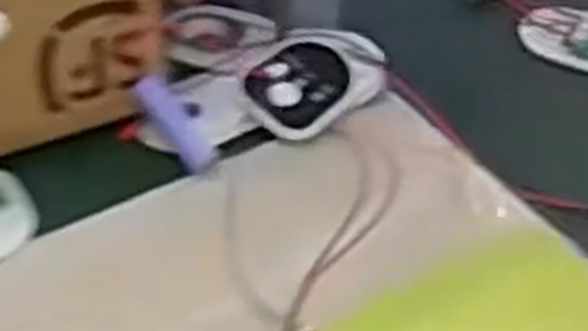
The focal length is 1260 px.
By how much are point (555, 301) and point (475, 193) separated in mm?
75

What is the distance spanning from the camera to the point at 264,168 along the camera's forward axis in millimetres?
553

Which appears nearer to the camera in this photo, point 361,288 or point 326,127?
point 361,288

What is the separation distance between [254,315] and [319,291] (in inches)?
1.23

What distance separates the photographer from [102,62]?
581 mm

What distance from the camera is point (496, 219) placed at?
0.571 metres

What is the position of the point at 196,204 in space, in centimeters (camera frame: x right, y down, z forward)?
(-4.1, 1.6, 53.2)

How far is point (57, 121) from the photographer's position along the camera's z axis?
58.9 centimetres

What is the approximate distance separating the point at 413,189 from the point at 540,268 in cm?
6.9

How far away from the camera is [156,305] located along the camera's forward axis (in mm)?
512

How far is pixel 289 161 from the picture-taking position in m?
0.565

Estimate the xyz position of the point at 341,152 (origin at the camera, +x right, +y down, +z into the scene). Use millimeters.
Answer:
(22, -6, 582)

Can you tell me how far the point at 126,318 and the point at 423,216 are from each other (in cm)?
14.2

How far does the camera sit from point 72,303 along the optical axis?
0.508 m

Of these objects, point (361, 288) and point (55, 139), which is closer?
point (361, 288)

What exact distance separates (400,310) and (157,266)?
102mm

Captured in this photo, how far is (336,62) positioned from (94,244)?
6.32 inches

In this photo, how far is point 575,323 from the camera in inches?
20.29

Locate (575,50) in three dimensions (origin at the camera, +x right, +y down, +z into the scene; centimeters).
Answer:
(15.5, -6.3, 68.4)

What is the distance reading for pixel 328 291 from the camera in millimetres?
529
